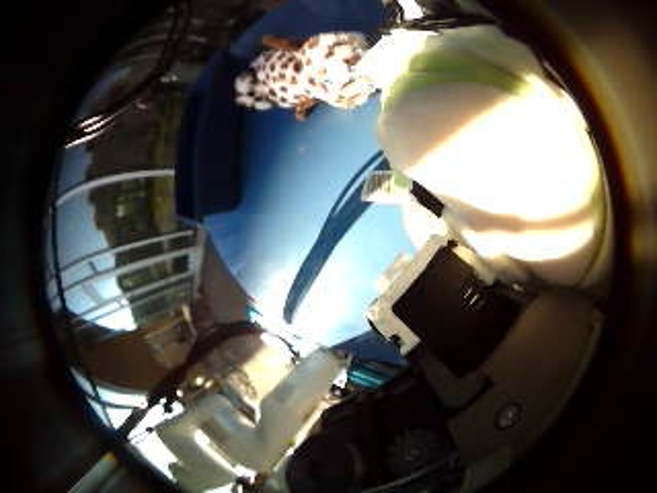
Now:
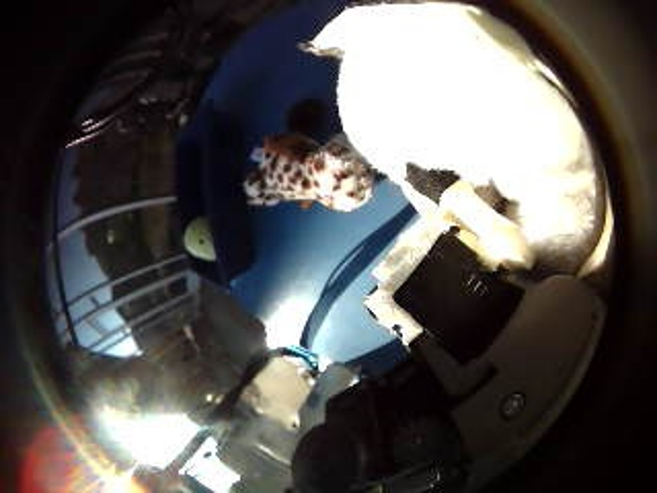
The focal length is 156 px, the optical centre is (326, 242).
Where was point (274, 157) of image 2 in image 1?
[270, 54]
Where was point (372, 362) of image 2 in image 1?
[368, 351]
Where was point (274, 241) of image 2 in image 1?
[261, 171]
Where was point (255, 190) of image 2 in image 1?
[246, 85]
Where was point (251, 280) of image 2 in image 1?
[234, 229]
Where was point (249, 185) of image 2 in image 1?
[240, 81]
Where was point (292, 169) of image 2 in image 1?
[286, 56]
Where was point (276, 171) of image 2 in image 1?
[269, 62]
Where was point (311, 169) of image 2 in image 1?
[304, 50]
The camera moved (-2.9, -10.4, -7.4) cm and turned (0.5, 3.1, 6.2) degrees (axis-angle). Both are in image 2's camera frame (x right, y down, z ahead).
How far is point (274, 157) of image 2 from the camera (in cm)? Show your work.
Match in image 1: (270, 54)
Lens distortion: too large to triangulate
Estimated depth ≈ 16.4 cm
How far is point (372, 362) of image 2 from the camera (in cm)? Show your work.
Match in image 1: (368, 351)
Lens distortion: too large to triangulate
Estimated depth ≈ 30.1 cm
